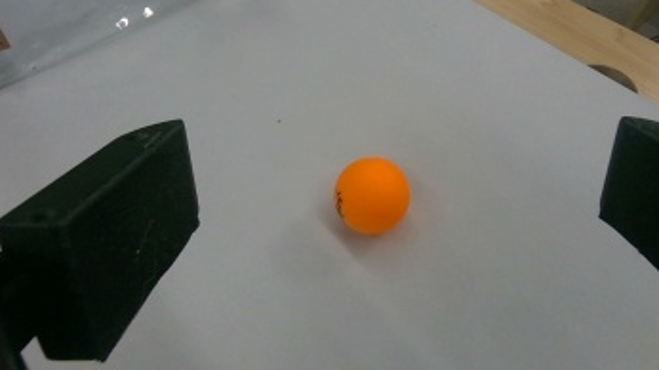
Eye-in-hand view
> Can the hand, opened 7 centimeters, get around the orange ball? (yes/no)
yes
> camera to the orange ball distance pls
A rough figure will do.
Estimated at 20 centimeters.
